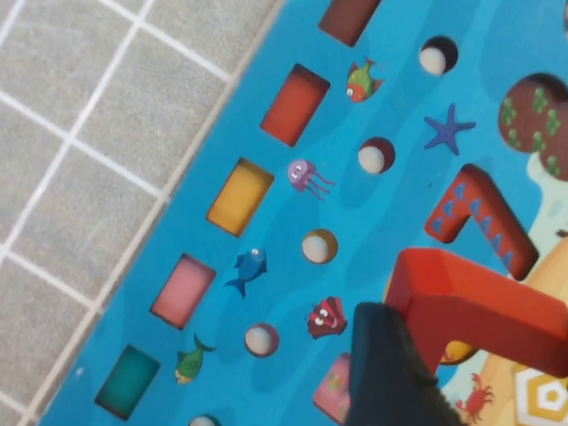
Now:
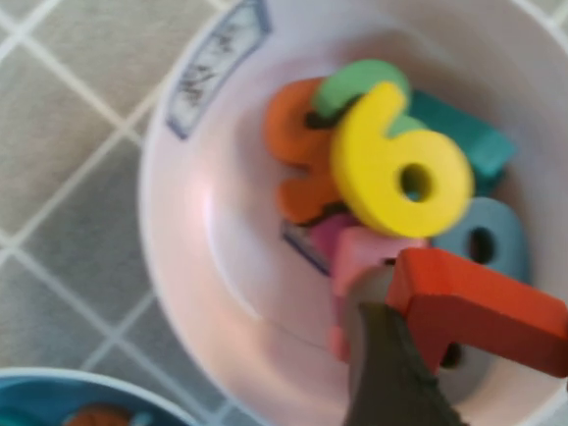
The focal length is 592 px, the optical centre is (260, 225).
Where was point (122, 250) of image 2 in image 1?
out of view
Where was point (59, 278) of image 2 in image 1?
out of view
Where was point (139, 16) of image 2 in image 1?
out of view
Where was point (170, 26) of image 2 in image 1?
out of view
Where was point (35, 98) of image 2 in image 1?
out of view
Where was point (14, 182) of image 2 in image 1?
out of view
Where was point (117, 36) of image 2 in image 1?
out of view
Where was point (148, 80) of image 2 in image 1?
out of view
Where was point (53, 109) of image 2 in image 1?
out of view
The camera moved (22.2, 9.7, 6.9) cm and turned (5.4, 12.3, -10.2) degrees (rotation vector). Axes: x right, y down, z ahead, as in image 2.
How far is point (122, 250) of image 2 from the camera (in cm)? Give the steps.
Match in image 1: out of view, so can't triangulate
Depth by eye: about 17.1 cm
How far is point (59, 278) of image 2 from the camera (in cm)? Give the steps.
Match in image 1: out of view, so can't triangulate
Depth by eye: about 17.0 cm
